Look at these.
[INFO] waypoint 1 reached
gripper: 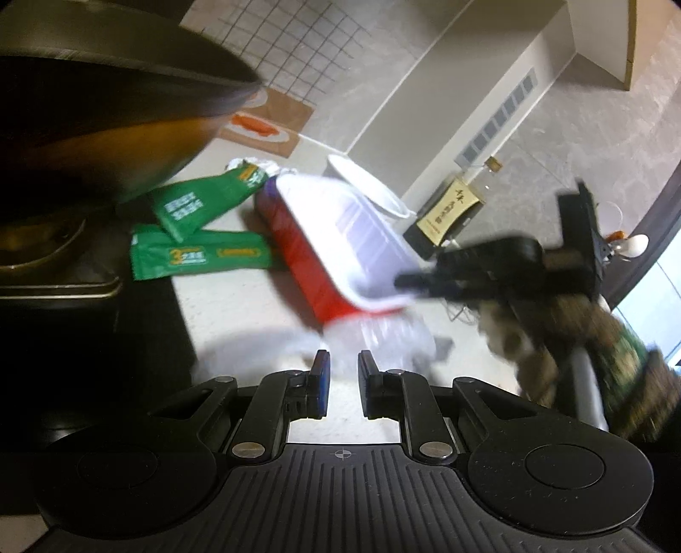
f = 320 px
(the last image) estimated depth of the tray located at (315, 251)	27.5cm
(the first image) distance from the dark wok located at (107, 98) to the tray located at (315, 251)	21.8cm
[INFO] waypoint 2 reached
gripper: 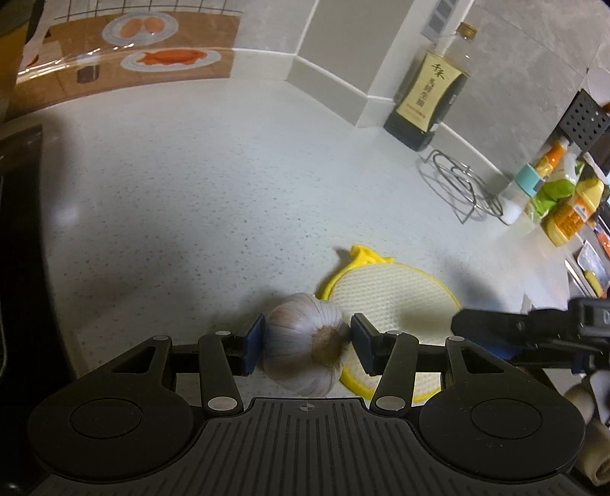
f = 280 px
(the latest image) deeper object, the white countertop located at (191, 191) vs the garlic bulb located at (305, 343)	The white countertop
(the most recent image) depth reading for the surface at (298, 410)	6.1cm
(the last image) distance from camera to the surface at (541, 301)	33.0cm
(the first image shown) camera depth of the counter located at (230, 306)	25.7cm
